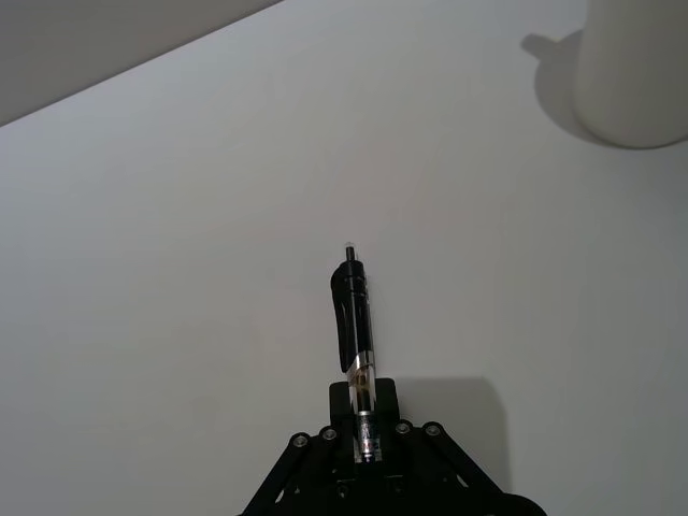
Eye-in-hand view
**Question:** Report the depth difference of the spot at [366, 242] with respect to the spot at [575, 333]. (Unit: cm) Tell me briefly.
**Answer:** Approximately 3.5 cm.

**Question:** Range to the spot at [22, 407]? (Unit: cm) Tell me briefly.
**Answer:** Maybe 20.2 cm.

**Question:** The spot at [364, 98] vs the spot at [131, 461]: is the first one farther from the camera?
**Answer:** Yes

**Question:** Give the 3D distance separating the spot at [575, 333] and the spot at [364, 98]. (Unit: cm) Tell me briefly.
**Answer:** Approximately 16.7 cm.

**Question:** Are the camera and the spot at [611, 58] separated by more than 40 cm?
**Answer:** No

